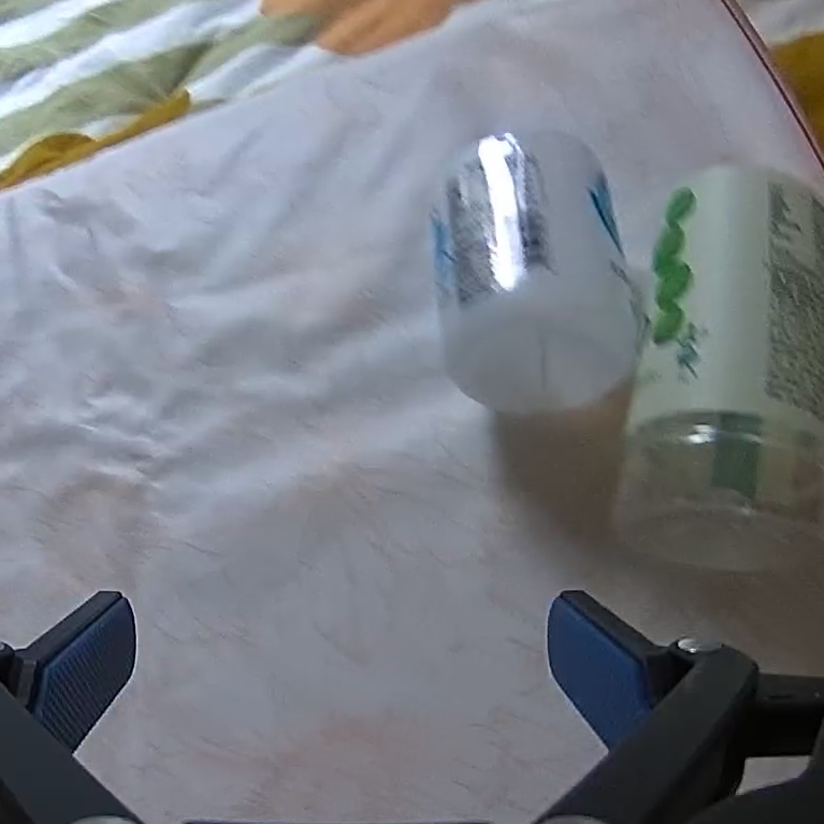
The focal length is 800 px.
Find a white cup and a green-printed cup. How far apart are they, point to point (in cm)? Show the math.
White cup: at (535, 272), depth: about 21.4 cm
Green-printed cup: at (734, 369), depth: about 18.0 cm
Gap across the image: about 5.1 cm
Depth gap = 21.4 - 18.0 = 3.4 cm
Distance = sqrt(gap across the image^2 + depth gap^2) = sqrt(5.1^2 + 3.4^2) = 6.1 cm
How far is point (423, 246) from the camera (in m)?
0.303
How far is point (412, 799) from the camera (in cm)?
21.4
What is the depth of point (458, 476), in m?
0.256
